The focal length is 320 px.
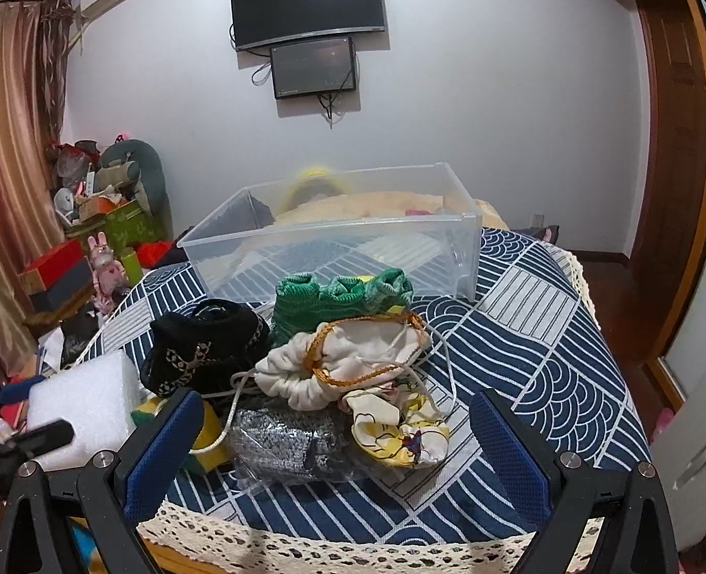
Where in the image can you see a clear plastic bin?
(338, 236)

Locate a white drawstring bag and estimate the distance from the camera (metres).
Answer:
(354, 359), 0.138 metres

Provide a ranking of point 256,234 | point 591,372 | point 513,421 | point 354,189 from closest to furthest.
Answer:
1. point 513,421
2. point 591,372
3. point 256,234
4. point 354,189

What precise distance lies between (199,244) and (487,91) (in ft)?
5.298

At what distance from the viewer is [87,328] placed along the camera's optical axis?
0.597 m

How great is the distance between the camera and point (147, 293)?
338mm

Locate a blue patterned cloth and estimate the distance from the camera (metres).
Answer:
[524, 333], 0.210 metres

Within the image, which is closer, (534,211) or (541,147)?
(541,147)

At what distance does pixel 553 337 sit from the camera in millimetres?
198

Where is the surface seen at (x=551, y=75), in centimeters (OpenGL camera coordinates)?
(106.7, 113.8, -115.9)

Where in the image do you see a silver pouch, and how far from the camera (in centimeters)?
(288, 442), 14.0 centimeters

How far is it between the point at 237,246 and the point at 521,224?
179.6 cm

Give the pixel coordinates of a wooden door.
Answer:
(673, 170)

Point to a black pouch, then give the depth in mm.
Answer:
(205,349), 146 mm

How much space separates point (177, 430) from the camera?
80mm

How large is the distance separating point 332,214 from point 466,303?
0.671ft

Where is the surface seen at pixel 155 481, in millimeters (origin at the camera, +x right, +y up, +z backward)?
(-54, -53, -63)

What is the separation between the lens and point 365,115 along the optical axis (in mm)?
1394

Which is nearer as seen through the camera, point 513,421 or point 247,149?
point 513,421

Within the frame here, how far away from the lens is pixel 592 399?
0.158 m

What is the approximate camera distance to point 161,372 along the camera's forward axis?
0.140 m

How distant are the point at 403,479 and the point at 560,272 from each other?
0.249 meters

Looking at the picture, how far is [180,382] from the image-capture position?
146 millimetres
